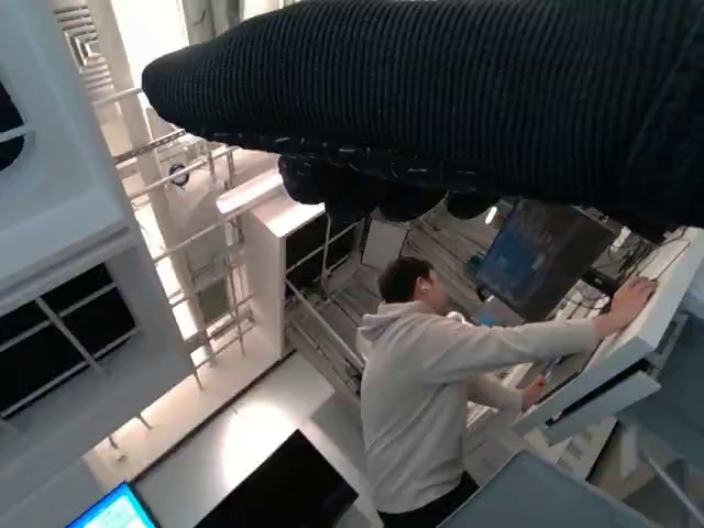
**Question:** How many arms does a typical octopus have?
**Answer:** Eight

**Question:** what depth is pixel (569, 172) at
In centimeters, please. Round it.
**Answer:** Depth: 6 centimetres.

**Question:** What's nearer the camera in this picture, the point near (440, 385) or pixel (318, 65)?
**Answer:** Pixel (318, 65) is closest.

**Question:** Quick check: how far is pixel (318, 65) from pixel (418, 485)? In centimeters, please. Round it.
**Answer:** Looks like 110 centimetres.

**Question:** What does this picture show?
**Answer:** A tilted view of a bright indoor workspace where a person in a light hoodie leans on a white surface near a monitor, with a black ribbed shape across the top.

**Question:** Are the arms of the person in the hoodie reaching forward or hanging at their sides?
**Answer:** Reaching forward

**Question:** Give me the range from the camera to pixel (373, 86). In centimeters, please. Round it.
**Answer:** Close to 7 centimetres.

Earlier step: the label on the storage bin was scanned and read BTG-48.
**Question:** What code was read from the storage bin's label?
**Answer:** The storage bin's label read BTG-48.

